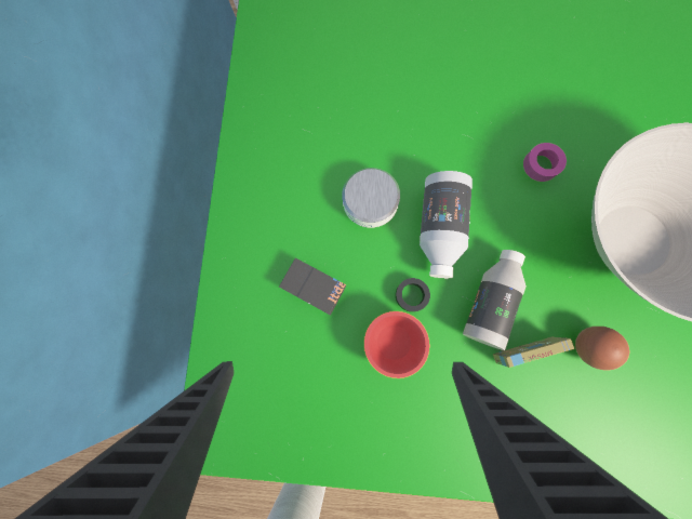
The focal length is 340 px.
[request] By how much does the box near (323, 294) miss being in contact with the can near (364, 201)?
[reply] 9.1 cm
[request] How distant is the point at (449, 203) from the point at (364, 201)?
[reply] 11.7 cm
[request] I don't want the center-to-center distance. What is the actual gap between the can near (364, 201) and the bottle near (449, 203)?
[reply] 3.4 cm
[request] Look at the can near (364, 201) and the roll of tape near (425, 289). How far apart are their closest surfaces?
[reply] 9.0 cm
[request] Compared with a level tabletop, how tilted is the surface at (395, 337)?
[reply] 0 deg
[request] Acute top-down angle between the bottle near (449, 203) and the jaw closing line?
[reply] 83 deg
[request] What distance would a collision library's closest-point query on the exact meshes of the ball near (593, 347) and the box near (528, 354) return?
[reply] 1.6 cm
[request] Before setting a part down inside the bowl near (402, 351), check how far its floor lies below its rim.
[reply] 3.9 cm
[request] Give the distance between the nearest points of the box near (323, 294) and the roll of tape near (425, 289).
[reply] 7.3 cm
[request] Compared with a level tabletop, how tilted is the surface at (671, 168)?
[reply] 56 deg
